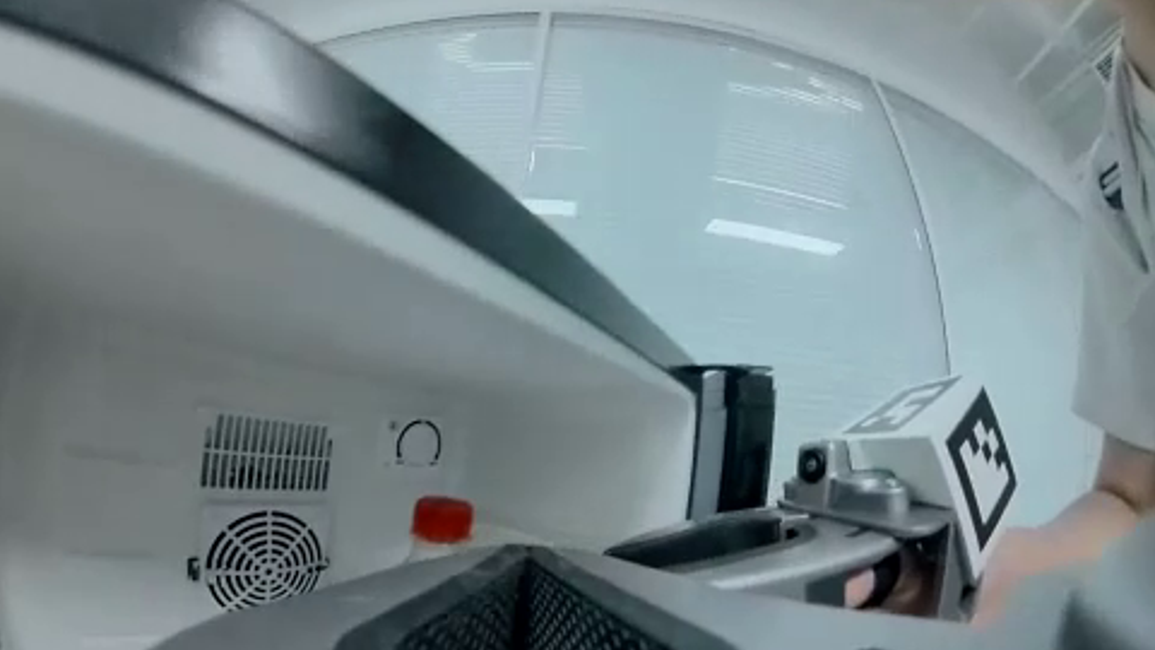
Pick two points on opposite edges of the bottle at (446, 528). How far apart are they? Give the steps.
Real size ≈ 2.9 cm
Endpoints: (412, 528), (472, 528)
Apparent size = 472 - 412 = 60 px
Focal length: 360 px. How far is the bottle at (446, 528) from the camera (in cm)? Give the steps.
Distance from the camera = focal length · real size / apparent size = 360 · 2.9 / 60 = 17.4 cm
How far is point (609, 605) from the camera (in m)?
0.073
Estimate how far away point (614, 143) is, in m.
0.727
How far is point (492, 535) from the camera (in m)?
0.306
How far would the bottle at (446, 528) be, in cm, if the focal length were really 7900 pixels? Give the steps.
Distance from the camera = focal length · real size / apparent size = 7900 · 2.9 / 60 = 381.8 cm
